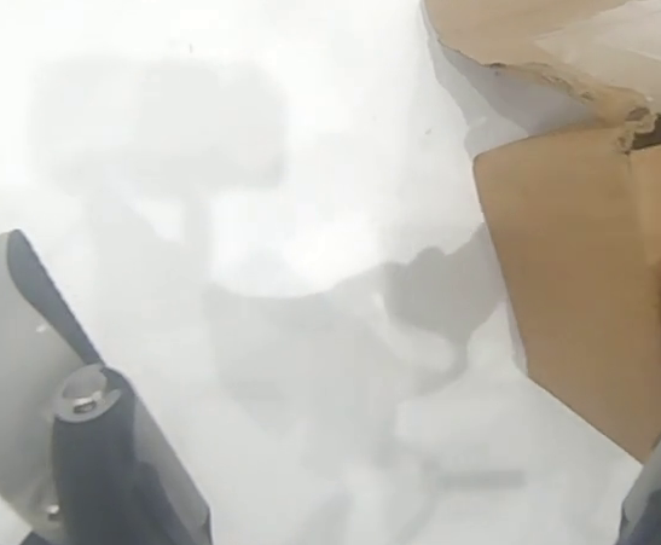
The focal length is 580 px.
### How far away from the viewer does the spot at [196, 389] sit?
Depth: 7.3 inches.

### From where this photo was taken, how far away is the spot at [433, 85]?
It's about 7.1 inches away.

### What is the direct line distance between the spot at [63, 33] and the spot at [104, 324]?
About 3.3 inches.

